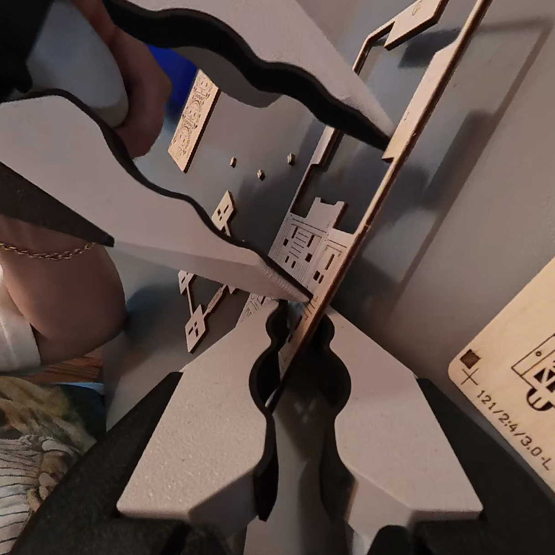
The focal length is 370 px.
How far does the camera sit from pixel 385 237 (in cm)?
14.3

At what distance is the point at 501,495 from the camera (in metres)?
0.058

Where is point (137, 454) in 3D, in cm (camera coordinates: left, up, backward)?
(2.8, -3.6, -7.0)

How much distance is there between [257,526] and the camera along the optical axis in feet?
0.480

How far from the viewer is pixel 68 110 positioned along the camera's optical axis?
11.3 cm

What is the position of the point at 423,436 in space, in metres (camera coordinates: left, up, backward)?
(-0.031, -0.034, -0.071)

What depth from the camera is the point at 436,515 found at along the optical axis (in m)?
0.056

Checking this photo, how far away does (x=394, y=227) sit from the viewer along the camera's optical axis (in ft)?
0.461

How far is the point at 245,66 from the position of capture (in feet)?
0.404

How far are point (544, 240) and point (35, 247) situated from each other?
0.858ft

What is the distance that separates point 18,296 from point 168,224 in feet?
0.842

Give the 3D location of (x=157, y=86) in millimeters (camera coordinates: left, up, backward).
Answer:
(50, 78, -176)

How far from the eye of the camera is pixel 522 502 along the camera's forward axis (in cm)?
5.6

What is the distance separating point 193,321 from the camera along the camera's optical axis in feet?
0.856
